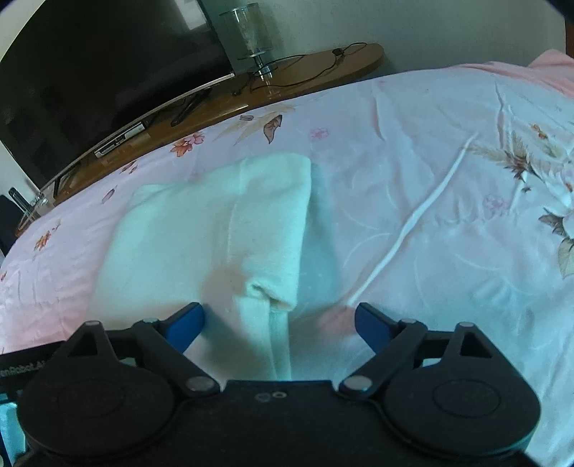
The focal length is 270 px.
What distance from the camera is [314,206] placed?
217 millimetres

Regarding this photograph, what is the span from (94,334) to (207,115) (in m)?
0.762

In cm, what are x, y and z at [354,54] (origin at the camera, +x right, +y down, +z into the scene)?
(24.3, -63.4, 70.1)

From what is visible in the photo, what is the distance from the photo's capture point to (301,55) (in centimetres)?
83.6

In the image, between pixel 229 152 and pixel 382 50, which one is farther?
pixel 382 50

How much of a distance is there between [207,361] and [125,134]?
3.343ft

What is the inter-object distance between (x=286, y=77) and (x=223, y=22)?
0.293 m

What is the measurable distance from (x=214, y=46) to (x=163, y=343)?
0.841 meters

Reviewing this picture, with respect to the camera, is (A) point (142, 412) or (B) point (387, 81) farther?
(B) point (387, 81)

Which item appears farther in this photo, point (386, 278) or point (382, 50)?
point (382, 50)

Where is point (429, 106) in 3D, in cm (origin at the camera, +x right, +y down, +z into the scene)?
(18.2, -17.0, 25.9)

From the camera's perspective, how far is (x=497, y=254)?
0.455 feet

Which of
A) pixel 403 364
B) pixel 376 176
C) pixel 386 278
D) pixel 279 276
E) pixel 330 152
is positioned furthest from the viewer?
pixel 330 152

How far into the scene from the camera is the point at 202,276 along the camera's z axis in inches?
6.19

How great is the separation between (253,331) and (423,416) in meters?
0.092

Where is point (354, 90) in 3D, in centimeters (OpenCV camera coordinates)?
(10.7, -22.7, 33.6)

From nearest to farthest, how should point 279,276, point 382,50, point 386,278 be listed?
point 279,276
point 386,278
point 382,50

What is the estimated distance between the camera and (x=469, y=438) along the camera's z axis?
0.032 metres

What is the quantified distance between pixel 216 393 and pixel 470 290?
0.506 ft

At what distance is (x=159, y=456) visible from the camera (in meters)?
0.033

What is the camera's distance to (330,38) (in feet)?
2.552

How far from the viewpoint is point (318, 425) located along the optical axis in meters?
0.045

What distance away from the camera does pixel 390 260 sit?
16.6 centimetres
